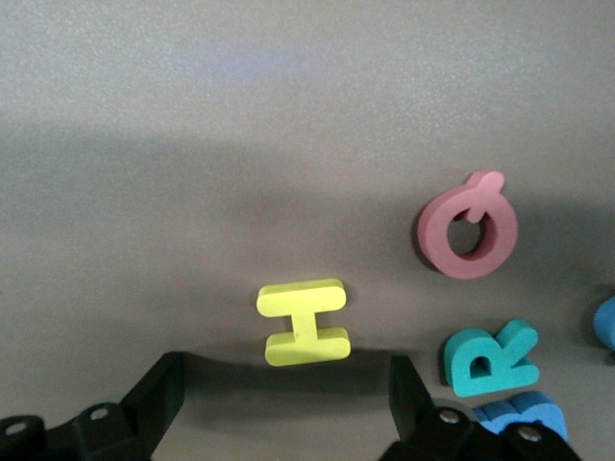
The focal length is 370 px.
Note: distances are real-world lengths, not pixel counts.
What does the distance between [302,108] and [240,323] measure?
81 mm

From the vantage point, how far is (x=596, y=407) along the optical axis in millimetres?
157

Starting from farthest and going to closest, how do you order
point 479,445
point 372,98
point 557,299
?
1. point 557,299
2. point 372,98
3. point 479,445

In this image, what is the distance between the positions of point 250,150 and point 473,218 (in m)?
0.079

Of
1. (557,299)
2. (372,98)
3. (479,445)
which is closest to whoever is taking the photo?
(479,445)

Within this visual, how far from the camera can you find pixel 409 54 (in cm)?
11.9

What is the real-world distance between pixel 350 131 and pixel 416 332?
0.081 metres

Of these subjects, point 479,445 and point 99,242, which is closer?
point 479,445

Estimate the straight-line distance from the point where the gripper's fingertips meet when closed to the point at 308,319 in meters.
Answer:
0.045

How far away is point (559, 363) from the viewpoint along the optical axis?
151mm

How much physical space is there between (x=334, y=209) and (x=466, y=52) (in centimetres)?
6.7

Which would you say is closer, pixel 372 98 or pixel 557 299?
pixel 372 98

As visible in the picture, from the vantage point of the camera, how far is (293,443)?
0.155 metres

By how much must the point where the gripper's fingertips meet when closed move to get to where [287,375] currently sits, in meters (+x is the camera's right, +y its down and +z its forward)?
(0.001, -0.007, -0.017)

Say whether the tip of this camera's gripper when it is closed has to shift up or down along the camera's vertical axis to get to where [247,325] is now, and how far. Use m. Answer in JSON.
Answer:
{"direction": "up", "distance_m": 0.028}

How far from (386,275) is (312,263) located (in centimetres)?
2.8

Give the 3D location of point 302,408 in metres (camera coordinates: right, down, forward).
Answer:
(-0.003, 0.071, 0.151)

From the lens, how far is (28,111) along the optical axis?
11.9cm

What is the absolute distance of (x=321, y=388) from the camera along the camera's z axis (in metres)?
0.149

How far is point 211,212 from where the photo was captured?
0.130 metres

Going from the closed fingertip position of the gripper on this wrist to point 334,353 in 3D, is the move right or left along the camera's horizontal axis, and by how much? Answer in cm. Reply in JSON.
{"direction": "right", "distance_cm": 1.9}

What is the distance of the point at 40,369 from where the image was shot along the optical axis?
0.142 m

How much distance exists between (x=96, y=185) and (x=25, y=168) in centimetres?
2.3

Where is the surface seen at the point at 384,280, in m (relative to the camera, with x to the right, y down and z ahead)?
(0.028, 0.017, 0.139)

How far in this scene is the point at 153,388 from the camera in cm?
12.4

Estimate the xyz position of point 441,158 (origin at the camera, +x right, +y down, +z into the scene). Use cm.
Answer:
(4.5, -2.6, 12.8)
